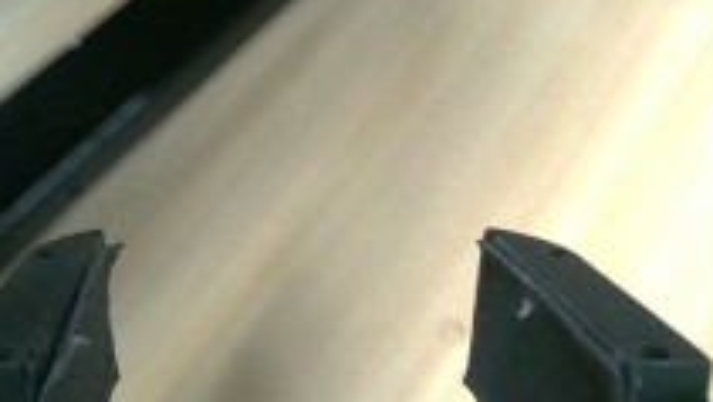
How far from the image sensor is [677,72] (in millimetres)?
215

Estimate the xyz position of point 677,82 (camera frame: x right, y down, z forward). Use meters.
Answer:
(0.083, -0.031, 0.213)

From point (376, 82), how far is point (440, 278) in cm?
5.8

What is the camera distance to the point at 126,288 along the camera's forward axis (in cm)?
15.4

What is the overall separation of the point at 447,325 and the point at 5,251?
0.097 metres

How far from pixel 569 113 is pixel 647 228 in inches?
1.41

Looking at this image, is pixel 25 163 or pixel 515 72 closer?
pixel 25 163

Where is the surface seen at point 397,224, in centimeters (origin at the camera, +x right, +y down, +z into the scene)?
(0.9, 0.6, 17.4)

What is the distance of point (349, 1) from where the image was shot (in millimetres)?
213

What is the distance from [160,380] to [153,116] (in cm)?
6.6

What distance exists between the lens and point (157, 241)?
0.162m

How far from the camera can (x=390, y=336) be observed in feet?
0.521

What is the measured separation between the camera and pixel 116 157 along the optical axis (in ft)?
0.556

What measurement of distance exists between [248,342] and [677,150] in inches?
4.70

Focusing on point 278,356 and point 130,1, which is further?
point 130,1

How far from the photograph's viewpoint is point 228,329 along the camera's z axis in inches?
6.03

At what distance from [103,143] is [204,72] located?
0.120 feet

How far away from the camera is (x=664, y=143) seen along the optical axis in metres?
0.201

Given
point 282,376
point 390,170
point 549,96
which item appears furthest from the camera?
point 549,96

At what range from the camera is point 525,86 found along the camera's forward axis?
0.671ft

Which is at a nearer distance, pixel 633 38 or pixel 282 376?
pixel 282 376

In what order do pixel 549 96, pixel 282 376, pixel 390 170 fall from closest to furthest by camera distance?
pixel 282 376 < pixel 390 170 < pixel 549 96

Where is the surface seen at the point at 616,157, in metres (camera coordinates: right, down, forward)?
(0.063, -0.010, 0.195)
